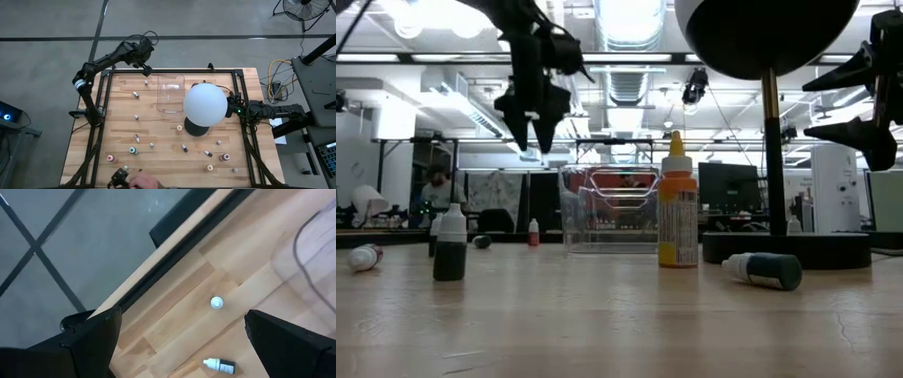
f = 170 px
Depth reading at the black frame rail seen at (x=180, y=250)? 27.0 cm
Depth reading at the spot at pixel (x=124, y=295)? 29.6 cm
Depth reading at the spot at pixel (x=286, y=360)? 7.4 cm
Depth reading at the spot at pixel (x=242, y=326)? 26.6 cm
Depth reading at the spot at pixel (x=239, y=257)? 26.4 cm
